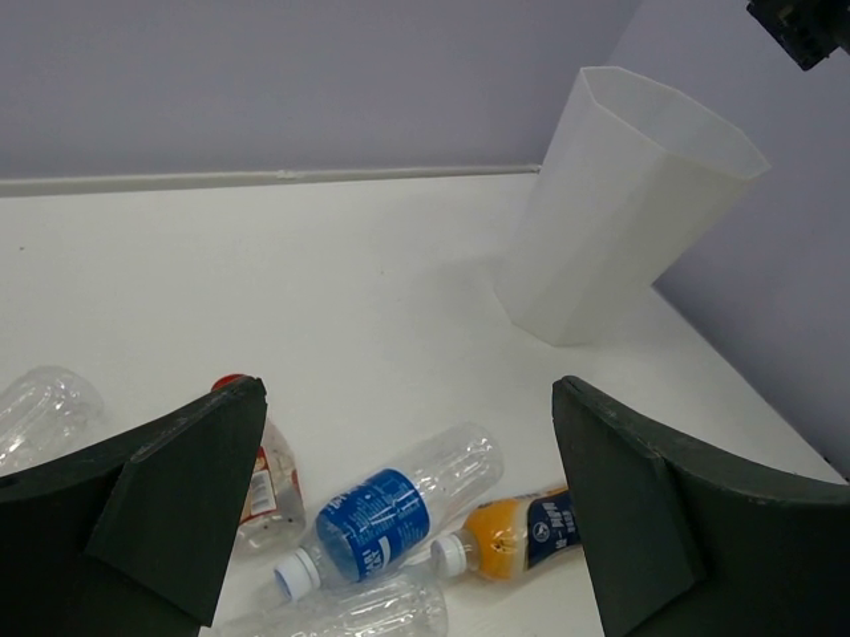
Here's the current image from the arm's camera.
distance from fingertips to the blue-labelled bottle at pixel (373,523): 27.3 cm.
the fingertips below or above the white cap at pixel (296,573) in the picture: Above.
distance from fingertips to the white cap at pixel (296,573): 28.4 cm.
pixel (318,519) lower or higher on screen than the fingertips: Lower.
